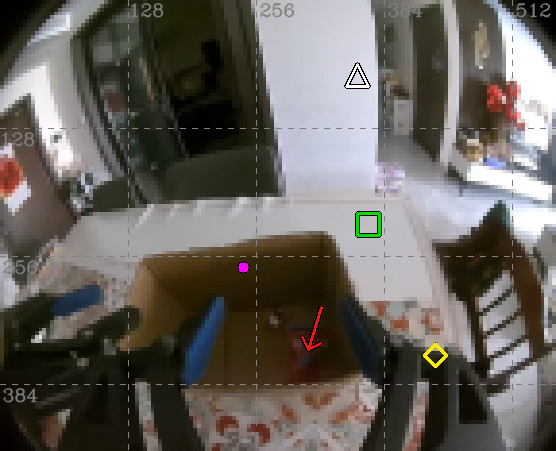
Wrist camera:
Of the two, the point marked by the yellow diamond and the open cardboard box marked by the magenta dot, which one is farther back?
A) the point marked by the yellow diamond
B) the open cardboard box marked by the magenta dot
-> B
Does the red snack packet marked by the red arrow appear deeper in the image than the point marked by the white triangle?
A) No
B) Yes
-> A
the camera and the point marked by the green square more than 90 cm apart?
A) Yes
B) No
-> B
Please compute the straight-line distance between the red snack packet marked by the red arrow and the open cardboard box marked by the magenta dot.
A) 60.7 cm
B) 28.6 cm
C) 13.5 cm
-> C
